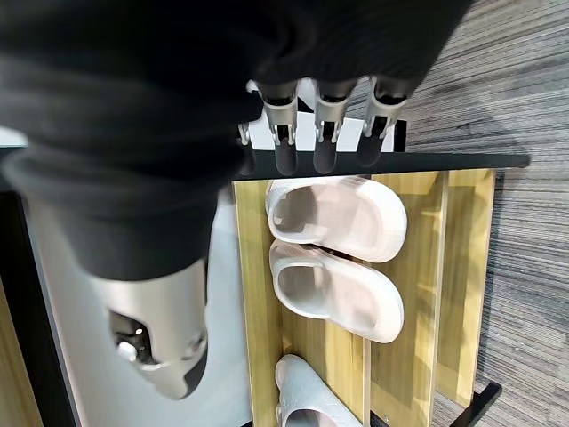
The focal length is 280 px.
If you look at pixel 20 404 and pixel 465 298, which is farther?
pixel 465 298

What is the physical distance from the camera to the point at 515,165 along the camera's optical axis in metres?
0.494

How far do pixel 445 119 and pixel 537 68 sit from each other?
0.171 metres

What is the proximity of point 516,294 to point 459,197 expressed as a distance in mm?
236

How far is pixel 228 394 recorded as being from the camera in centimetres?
52.6

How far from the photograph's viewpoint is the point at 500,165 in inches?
17.97

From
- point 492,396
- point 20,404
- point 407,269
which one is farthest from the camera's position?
point 492,396

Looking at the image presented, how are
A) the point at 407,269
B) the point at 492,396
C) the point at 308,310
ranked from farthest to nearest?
the point at 492,396
the point at 407,269
the point at 308,310

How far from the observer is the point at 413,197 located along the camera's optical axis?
443 millimetres

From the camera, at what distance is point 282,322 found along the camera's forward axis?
0.513m

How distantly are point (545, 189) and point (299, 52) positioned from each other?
2.188 feet

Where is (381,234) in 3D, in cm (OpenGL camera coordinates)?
(11.0, -0.7, -28.0)

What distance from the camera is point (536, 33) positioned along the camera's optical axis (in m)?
0.480

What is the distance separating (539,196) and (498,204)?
6.7 centimetres

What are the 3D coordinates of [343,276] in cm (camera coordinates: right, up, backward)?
(8.3, -5.7, -32.7)

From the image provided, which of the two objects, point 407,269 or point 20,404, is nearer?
point 20,404

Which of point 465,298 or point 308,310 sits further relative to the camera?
point 465,298

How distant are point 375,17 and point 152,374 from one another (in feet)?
0.299

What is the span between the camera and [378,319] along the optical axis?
0.294 meters

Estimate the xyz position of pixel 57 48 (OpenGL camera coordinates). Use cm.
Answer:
(-2.9, 2.4, -3.6)

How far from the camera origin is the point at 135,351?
62 millimetres

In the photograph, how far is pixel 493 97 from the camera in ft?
1.810
